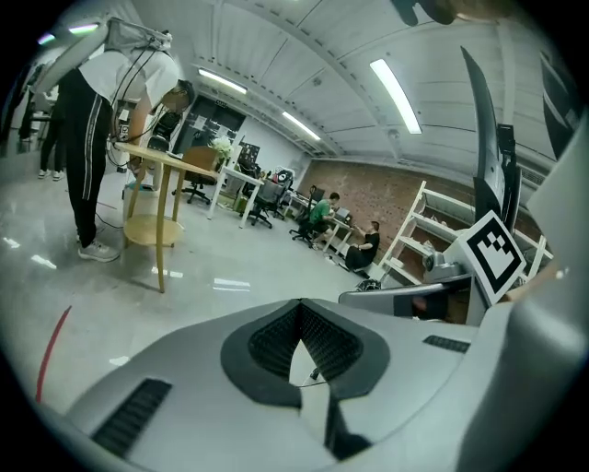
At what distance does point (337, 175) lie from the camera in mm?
4115

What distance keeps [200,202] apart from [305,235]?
2141mm

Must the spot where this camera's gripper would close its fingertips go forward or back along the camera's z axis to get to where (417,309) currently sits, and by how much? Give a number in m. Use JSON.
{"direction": "back", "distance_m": 0.024}

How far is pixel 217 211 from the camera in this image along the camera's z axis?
7.128 ft

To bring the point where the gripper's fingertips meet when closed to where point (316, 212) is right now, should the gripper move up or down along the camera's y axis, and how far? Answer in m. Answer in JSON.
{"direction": "up", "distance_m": 0.473}

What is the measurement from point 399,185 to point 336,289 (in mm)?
2630

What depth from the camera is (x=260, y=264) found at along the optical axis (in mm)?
1433

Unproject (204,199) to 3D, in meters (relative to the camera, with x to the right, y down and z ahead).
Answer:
(-1.772, -0.666, 2.399)

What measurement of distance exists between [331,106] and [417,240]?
3128mm

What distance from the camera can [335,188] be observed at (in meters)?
4.031

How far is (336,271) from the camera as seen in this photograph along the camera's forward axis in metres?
2.272

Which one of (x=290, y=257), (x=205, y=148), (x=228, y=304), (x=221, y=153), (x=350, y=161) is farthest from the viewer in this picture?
(x=350, y=161)

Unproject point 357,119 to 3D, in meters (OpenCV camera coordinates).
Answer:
(1.298, -2.405, 2.301)

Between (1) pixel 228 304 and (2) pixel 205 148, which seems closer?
(2) pixel 205 148

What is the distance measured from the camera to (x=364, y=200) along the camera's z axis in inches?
124.87

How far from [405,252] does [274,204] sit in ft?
8.543

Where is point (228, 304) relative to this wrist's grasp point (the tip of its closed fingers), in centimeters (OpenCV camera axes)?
(-44.0, 40.4, 68.2)

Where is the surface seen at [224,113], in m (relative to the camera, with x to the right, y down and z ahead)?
(-2.272, -3.806, 3.316)

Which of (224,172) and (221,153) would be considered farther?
(224,172)

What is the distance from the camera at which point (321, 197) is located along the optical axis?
389.4 cm

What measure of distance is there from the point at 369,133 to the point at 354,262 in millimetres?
2875

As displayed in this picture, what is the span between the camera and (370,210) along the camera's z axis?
9.822ft

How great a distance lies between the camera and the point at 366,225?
2.995m

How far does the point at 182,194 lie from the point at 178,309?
2336 mm

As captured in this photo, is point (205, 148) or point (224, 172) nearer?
point (205, 148)

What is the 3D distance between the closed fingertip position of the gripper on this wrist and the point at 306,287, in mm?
1428

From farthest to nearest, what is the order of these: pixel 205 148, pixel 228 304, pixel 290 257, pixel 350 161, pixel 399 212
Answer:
pixel 350 161 > pixel 399 212 > pixel 290 257 > pixel 228 304 > pixel 205 148
